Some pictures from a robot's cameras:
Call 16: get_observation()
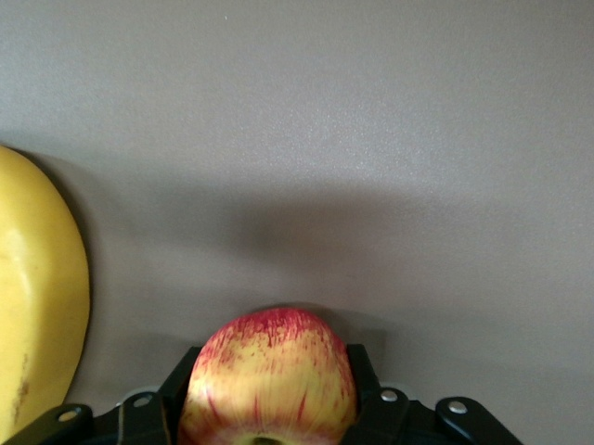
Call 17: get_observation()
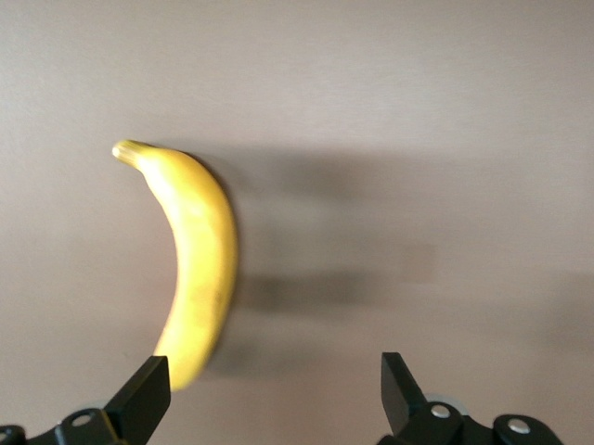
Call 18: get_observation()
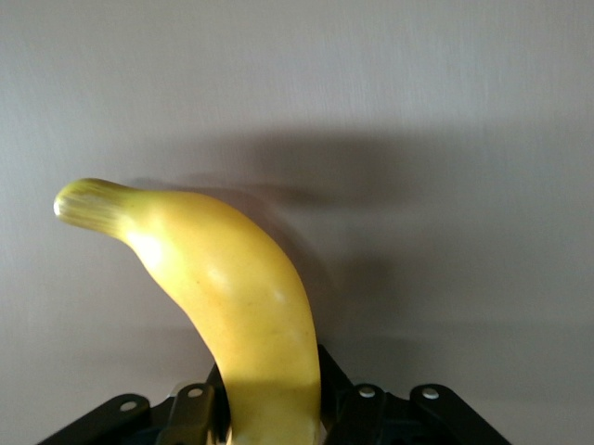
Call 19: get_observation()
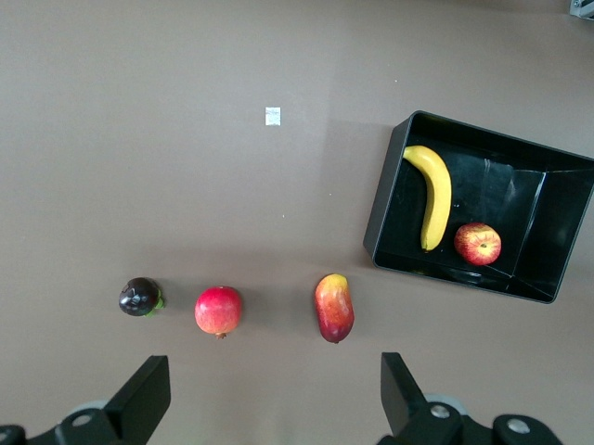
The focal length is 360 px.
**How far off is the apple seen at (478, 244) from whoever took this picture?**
0.593 m.

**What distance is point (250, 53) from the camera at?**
0.579 m.

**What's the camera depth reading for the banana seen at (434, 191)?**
0.604 m.

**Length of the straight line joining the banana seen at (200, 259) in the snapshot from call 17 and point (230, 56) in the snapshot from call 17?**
0.134 m.

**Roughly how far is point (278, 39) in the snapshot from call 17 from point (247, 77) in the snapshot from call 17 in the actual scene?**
0.030 m.

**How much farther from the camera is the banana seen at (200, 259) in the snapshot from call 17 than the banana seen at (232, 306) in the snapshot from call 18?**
0.124 m.

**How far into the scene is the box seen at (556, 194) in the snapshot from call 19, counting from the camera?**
0.625 m.

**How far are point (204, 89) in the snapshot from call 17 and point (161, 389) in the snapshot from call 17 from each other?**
0.187 m.

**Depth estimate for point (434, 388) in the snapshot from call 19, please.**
0.708 m.

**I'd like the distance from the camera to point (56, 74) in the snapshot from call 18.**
0.142 m.

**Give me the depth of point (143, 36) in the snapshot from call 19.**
0.561 m.

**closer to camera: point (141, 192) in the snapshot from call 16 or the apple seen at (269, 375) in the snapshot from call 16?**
The apple seen at (269, 375) in the snapshot from call 16.

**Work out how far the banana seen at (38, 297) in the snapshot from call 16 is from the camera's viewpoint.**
0.146 m.

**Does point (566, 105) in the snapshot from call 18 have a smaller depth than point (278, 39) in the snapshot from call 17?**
Yes.

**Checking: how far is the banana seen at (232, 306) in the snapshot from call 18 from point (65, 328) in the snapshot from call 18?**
0.115 m.

